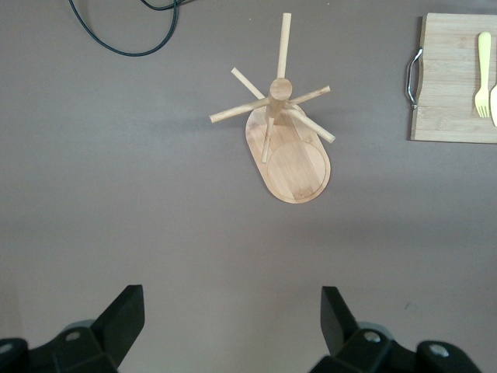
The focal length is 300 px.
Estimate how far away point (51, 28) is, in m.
0.596
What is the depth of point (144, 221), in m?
0.641
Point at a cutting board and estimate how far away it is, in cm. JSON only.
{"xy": [446, 116], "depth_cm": 58.9}
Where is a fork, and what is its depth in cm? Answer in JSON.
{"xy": [484, 39], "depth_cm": 56.4}
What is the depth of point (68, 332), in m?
0.105
